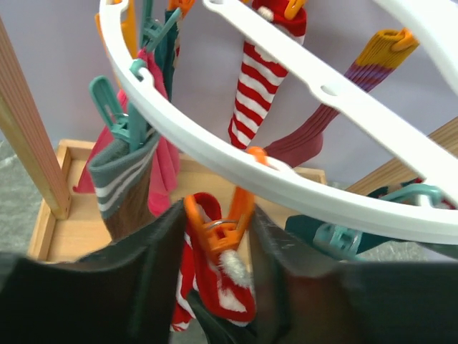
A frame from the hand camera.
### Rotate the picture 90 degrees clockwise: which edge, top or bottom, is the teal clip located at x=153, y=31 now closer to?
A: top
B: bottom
A

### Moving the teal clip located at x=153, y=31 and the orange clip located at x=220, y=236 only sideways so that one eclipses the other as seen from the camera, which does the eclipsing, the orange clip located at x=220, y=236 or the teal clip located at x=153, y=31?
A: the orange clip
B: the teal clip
A

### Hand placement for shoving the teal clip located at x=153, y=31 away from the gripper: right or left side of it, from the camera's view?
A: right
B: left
A

